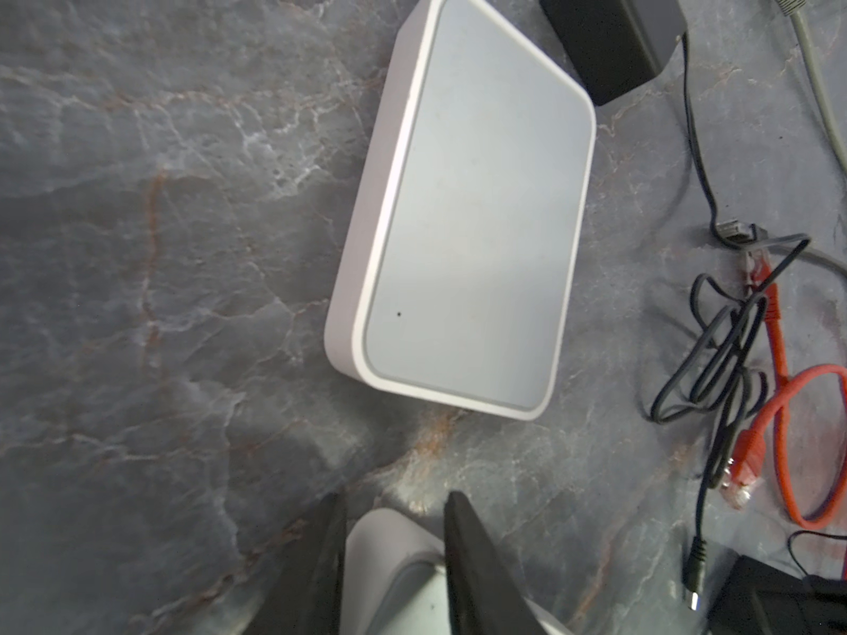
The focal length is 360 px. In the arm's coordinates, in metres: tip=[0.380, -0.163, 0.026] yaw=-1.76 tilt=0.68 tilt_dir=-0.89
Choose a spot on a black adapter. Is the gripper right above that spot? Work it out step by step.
Black adapter: pixel (617, 36)
Spot straight below the gripper: (386, 519)
Error right in the image ≈ 0.092 m
Error up in the image ≈ 0.149 m
Image right, in the arm's axes = (cos(yaw), sin(yaw)) = (cos(-1.76), sin(-1.76)) = (-0.188, -0.982)
Image up, in the arm's axes = (-sin(yaw), cos(yaw)) = (0.982, -0.188)
Move = error right × image right + error up × image up = 0.092 × (-0.188, -0.982) + 0.149 × (0.982, -0.188) = (0.129, -0.118) m
New position = tip + move = (0.380, -0.163) + (0.129, -0.118) = (0.509, -0.281) m
Distance to move = √(0.129² + (-0.118)²) = 0.175 m
Lined up (within 0.02 m)? 0.175 ≥ 0.02, so no
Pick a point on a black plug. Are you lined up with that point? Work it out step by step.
Black plug: pixel (698, 550)
Spot straight below the gripper: (386, 519)
Error right in the image ≈ 0.191 m
Error up in the image ≈ -0.063 m
Image right, in the arm's axes = (cos(yaw), sin(yaw)) = (cos(-1.76), sin(-1.76)) = (-0.188, -0.982)
Image up, in the arm's axes = (-sin(yaw), cos(yaw)) = (0.982, -0.188)
Move = error right × image right + error up × image up = 0.191 × (-0.188, -0.982) + (-0.063) × (0.982, -0.188) = (-0.098, -0.176) m
New position = tip + move = (0.380, -0.163) + (-0.098, -0.176) = (0.282, -0.339) m
Distance to move = √((-0.098)² + (-0.176)²) = 0.201 m
Lined up (within 0.02 m)? 0.201 ≥ 0.02, so no
